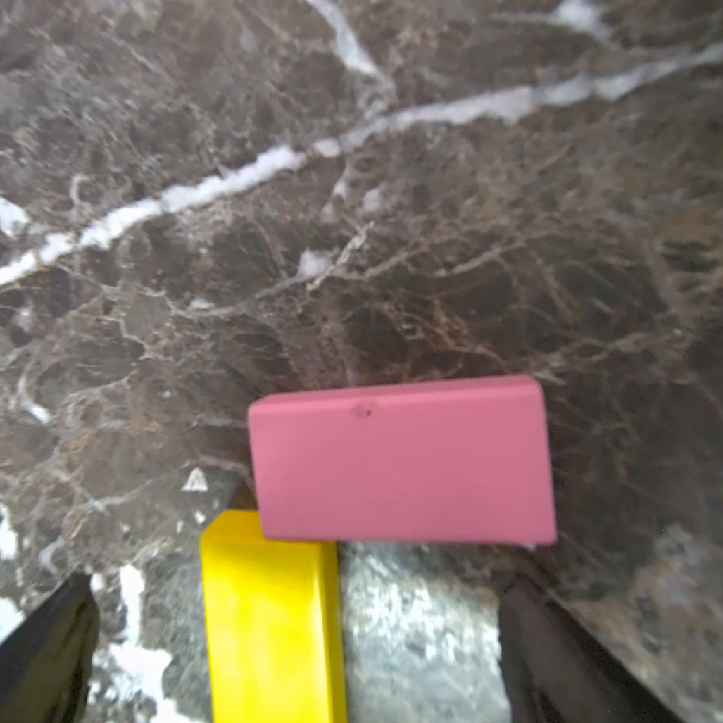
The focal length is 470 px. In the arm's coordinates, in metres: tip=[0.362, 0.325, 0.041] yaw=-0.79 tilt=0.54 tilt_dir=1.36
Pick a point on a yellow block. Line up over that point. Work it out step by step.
Yellow block: pixel (273, 600)
Going straight down, the gripper lands at: (310, 578)
Gap right in the image ≈ -0.008 m
Gap up in the image ≈ -0.006 m
Image right, in the arm's axes = (cos(yaw), sin(yaw)) = (cos(-0.79), sin(-0.79)) = (0.704, -0.710)
Image up, in the arm's axes = (-sin(yaw), cos(yaw)) = (0.710, 0.704)
Move = gap right × image right + gap up × image up = -0.008 × (0.704, -0.710) + (-0.006) × (0.710, 0.704) = (-0.010, 0.001) m
New position = tip + move = (0.362, 0.325) + (-0.010, 0.001) = (0.352, 0.326) m
Distance to move = √((-0.010)² + 0.001²) = 0.010 m
Lined up to begin with (within 0.02 m)? 0.010 < 0.02, so yes
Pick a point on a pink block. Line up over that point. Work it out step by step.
Pink block: pixel (400, 462)
Going straight down, the gripper lands at: (310, 578)
Gap right in the image ≈ 0.019 m
Gap up in the image ≈ 0.026 m
Image right, in the arm's axes = (cos(yaw), sin(yaw)) = (cos(-0.79), sin(-0.79)) = (0.704, -0.710)
Image up, in the arm's axes = (-sin(yaw), cos(yaw)) = (0.710, 0.704)
Move = gap right × image right + gap up × image up = 0.019 × (0.704, -0.710) + 0.026 × (0.710, 0.704) = (0.032, 0.005) m
New position = tip + move = (0.362, 0.325) + (0.032, 0.005) = (0.394, 0.330) m
Distance to move = √(0.032² + 0.005²) = 0.032 m
Lined up to begin with (within 0.02 m)? 0.032 ≥ 0.02, so no
